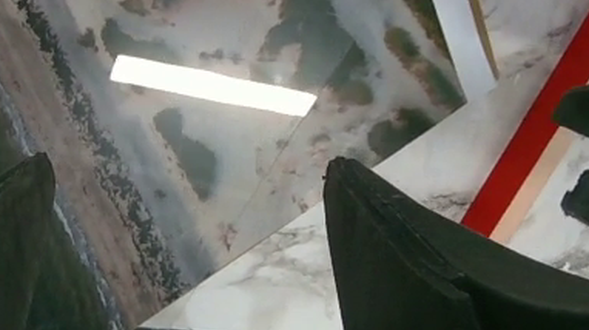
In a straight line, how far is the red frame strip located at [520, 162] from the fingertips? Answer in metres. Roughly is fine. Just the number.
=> 0.23
